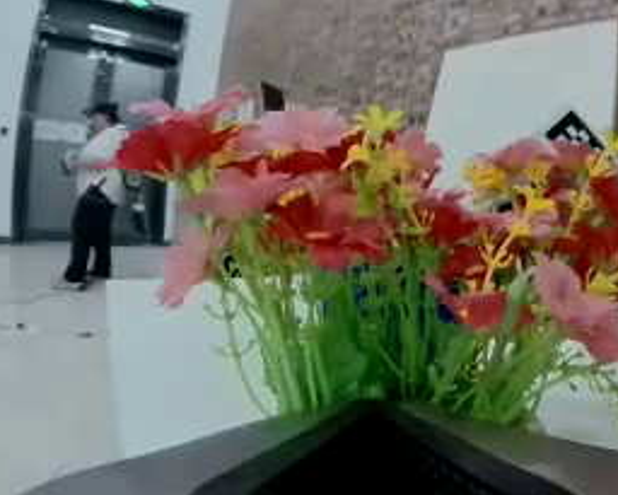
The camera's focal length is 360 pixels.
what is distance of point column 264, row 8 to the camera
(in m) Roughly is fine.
3.7 m

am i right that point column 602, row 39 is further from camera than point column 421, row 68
nope

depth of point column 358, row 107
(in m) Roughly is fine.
2.3 m

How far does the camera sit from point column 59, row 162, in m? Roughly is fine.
4.2 m

